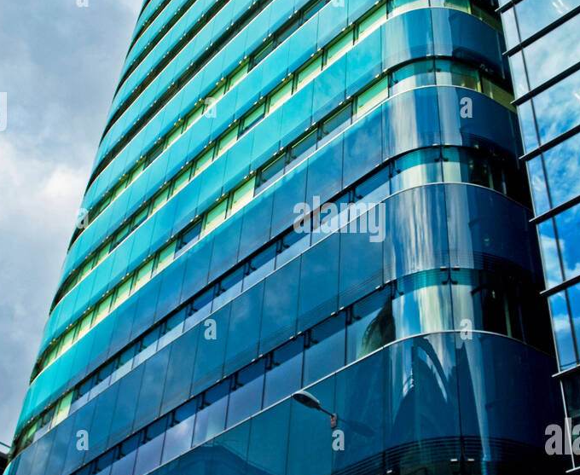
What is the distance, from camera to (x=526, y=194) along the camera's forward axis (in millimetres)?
19515

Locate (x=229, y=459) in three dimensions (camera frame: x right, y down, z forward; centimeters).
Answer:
(-142, 520, 1899)

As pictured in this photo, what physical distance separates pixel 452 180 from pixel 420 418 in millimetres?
6188

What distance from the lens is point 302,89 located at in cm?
2579

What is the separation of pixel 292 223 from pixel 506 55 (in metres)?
7.19

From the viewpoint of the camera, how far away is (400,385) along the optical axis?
51.6 ft

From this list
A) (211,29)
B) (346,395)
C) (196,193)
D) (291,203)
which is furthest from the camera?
(211,29)

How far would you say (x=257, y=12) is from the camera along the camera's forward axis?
33.2 meters

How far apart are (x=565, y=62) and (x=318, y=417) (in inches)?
395

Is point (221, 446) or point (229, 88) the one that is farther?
point (229, 88)

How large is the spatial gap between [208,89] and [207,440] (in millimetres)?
16592

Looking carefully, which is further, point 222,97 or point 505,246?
point 222,97

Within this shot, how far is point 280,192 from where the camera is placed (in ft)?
77.0

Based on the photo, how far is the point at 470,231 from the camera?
17.7 meters

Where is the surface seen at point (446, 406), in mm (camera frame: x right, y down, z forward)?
(2948, 3177, 15031)

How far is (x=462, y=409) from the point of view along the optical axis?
587 inches

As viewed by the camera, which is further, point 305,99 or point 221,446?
point 305,99

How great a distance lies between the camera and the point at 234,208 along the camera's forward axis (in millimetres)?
25989

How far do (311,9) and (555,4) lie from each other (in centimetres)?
1084

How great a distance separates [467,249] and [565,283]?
2462 mm

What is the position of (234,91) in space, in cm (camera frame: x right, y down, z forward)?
(-203, -536, 3020)

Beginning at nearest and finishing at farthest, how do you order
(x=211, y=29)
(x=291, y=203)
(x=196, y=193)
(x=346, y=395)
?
(x=346, y=395), (x=291, y=203), (x=196, y=193), (x=211, y=29)

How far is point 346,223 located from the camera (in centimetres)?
1986
